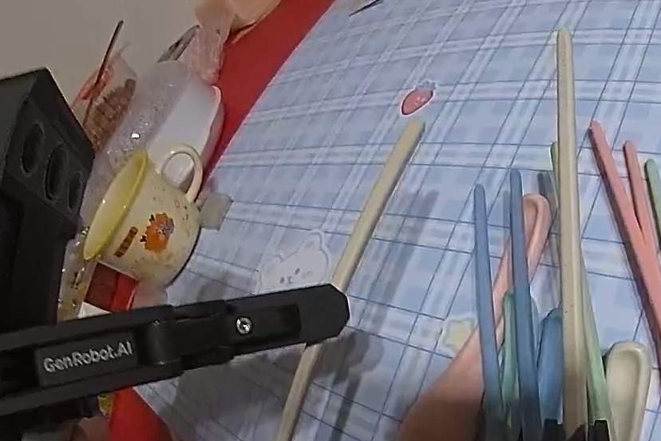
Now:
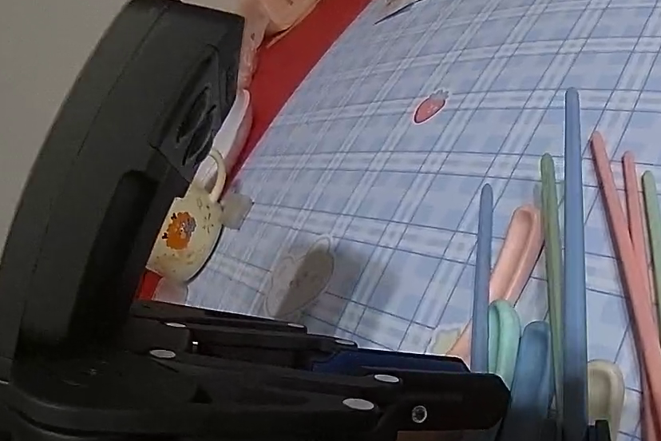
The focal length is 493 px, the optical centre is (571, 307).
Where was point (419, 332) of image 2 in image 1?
[428, 324]
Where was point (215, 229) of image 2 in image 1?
[194, 230]
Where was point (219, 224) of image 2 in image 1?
[197, 225]
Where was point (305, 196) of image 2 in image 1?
[289, 192]
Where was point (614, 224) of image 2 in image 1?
[620, 211]
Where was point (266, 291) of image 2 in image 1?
[254, 290]
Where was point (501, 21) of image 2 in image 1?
[484, 12]
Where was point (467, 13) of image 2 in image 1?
[447, 5]
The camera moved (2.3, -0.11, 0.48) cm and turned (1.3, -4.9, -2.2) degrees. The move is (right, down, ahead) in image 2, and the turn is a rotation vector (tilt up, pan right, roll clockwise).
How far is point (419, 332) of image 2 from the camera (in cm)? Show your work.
Same point in image 1: (428, 324)
Lens distortion: small
Corrected for the turn = (428, 324) rotated by (-1.3, 4.9, 2.2) degrees = (472, 330)
Disparity in x = 472 - 419 = 53 px
Pixels from centre = 472 - 571 = -99 px
Depth = (focal length * move right - pixels from centre * move ahead) / disparity = (493 * 2.3 - (-99) * 0.48) / 53 = (1133.9 - (-47.52)) / 53 = 1181.42 / 53 = 22.3 cm
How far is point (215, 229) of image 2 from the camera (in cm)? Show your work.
Same point in image 1: (194, 230)
Lens distortion: too large to triangulate
Depth ≈ 33.8 cm
